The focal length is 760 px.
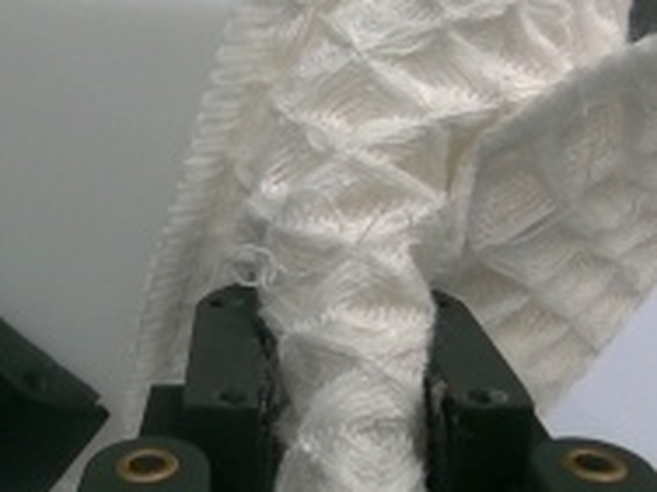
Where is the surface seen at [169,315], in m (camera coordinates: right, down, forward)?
(-0.026, 0.012, 0.123)

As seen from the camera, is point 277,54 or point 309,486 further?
point 277,54

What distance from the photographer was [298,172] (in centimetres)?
10.2

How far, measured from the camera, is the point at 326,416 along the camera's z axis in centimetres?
8.4

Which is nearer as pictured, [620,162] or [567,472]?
[567,472]

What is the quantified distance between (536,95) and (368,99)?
0.081 feet

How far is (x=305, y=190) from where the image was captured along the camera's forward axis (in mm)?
96

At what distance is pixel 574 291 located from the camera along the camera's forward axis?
140 mm

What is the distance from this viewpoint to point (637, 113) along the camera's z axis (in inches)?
4.59

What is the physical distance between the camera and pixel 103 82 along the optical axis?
0.130 metres

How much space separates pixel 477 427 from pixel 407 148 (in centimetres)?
4.0

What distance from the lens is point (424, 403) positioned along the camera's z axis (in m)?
0.086

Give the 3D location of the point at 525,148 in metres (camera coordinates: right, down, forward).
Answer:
(0.028, -0.014, 0.113)

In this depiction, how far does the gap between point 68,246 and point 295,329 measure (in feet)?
0.215

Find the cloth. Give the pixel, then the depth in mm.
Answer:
(435, 113), 105 mm

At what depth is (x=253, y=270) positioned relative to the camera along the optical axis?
0.351 ft

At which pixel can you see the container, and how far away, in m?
[33, 151], 0.133 m

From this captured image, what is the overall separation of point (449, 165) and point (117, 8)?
6.2 cm
